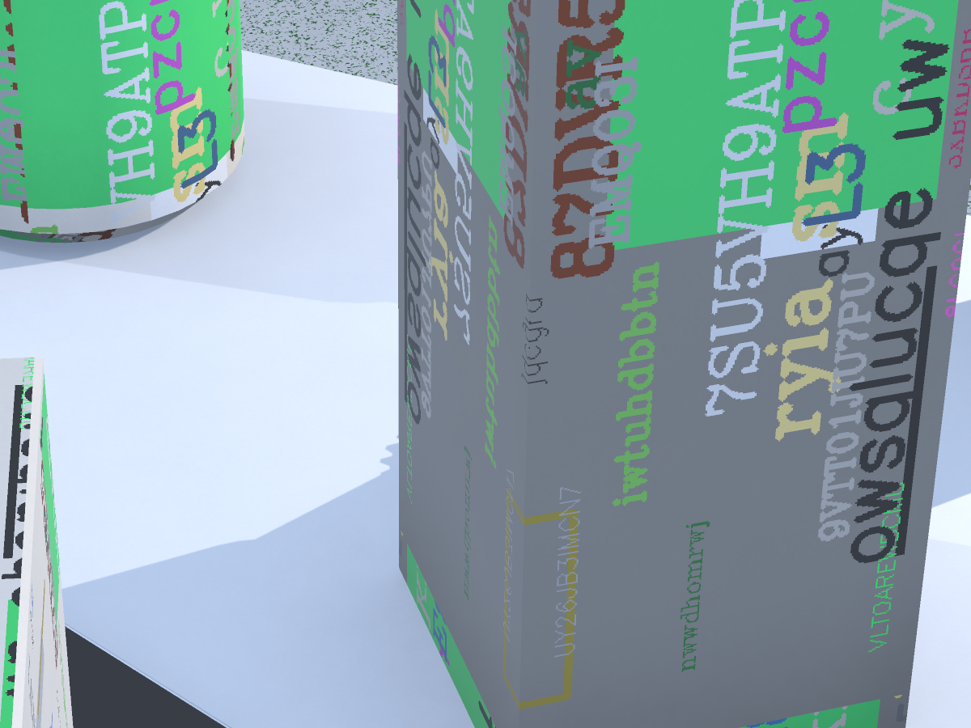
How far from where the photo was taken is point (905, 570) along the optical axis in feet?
1.683

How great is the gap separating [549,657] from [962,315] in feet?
0.602

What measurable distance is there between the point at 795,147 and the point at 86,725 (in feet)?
0.531

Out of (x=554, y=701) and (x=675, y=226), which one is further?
(x=554, y=701)

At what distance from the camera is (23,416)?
308 mm

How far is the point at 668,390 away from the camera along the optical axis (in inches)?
18.73

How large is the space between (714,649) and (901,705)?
41mm

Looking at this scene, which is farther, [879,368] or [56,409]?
[56,409]

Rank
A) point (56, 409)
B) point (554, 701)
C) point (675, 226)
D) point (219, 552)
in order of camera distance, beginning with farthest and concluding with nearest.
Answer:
point (56, 409) → point (219, 552) → point (554, 701) → point (675, 226)

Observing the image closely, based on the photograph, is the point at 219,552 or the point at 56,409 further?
the point at 56,409

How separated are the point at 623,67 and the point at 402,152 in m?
0.085

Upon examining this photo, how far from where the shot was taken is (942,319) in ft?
1.592

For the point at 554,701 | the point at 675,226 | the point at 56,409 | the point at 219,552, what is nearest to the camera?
the point at 675,226

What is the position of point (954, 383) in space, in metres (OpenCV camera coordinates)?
(0.096, 0.004, 0.626)

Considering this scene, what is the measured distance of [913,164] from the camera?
1.530 ft

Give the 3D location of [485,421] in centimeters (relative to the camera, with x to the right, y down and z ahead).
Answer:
(0.0, 0.9, 49.5)

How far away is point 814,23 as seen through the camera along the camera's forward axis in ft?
1.465

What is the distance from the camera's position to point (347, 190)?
2.253 ft

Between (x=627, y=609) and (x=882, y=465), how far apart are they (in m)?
0.048

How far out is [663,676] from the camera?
50.9 cm

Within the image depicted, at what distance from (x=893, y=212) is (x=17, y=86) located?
0.235 meters

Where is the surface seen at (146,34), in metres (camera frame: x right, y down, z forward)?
(-0.071, -0.069, 0.639)

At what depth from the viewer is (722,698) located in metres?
0.516
